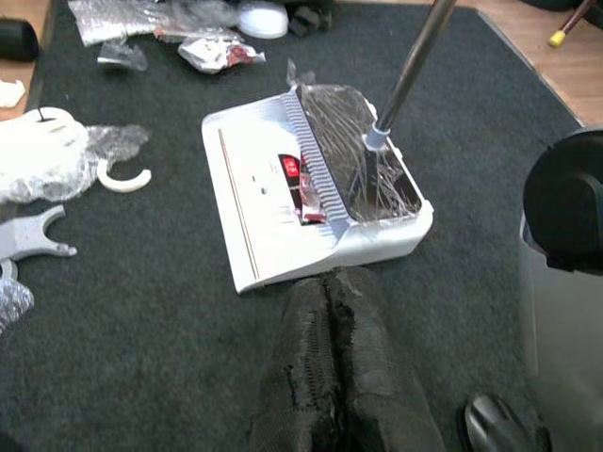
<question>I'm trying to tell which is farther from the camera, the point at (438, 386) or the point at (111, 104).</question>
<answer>the point at (111, 104)</answer>
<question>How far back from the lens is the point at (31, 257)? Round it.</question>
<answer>About 38 centimetres from the camera.</answer>
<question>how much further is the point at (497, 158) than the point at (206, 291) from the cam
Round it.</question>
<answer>Approximately 20 centimetres.</answer>
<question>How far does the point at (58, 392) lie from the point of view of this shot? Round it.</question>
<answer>Its depth is about 32 centimetres.</answer>
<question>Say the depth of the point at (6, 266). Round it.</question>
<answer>36 centimetres from the camera.</answer>
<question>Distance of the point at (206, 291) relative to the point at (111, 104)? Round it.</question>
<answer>Approximately 31 centimetres.</answer>
